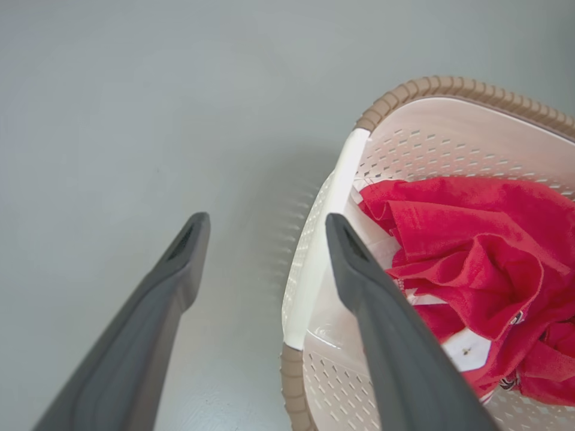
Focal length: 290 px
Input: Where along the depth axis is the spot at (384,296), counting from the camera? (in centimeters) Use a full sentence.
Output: In camera coordinates, the spot at (384,296) has a depth of 7.7 centimetres.
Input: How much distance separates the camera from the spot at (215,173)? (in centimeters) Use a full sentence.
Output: The picture puts the spot at (215,173) at a depth of 27.0 centimetres.
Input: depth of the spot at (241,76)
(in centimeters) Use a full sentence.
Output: Judging by eye, the spot at (241,76) is 28.5 centimetres from the camera.
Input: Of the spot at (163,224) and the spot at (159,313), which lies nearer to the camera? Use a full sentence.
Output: For the spot at (163,224) versus the spot at (159,313), closer to the camera is the spot at (159,313).
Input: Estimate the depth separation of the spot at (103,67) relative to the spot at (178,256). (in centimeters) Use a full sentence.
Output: How much farther the spot at (103,67) is than the spot at (178,256) from the camera: 17.0 centimetres.
